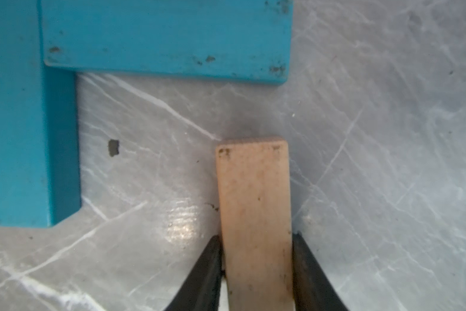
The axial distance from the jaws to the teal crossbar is 2 centimetres.
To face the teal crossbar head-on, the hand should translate 4 centimetres to the left and 9 centimetres up.
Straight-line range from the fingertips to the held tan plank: 4 centimetres.
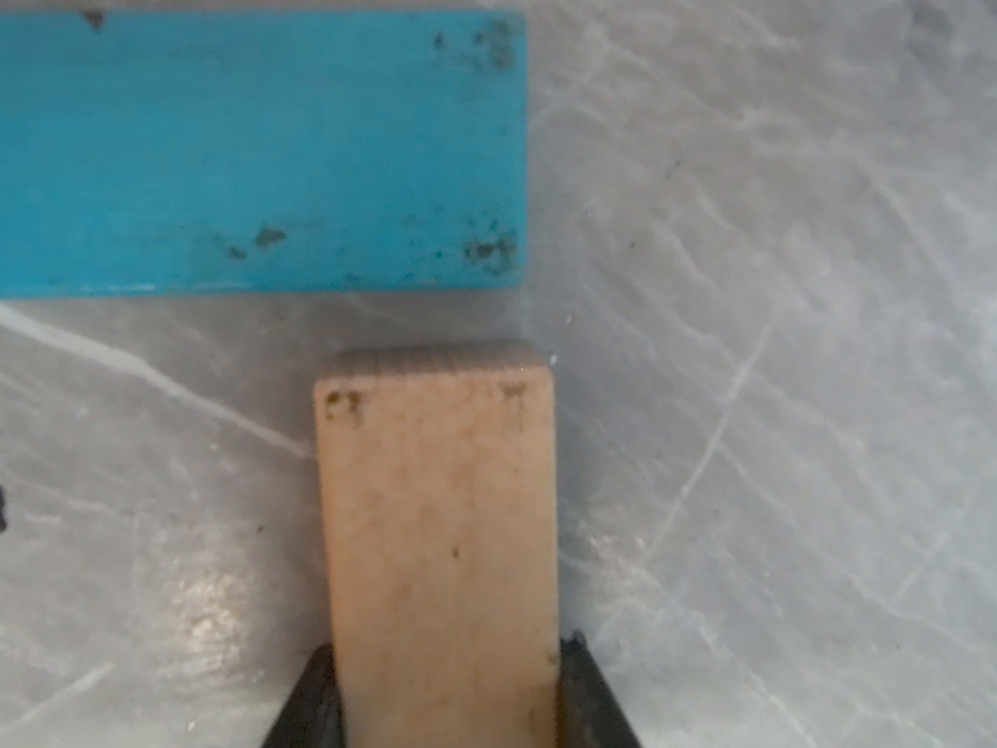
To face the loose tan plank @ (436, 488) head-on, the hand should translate 0 centimetres to the left and 4 centimetres up.
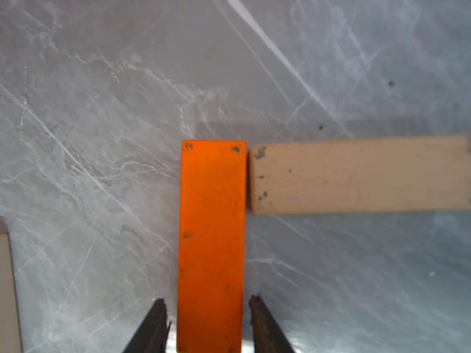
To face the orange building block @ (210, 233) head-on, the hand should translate 0 centimetres to the left and 3 centimetres up.
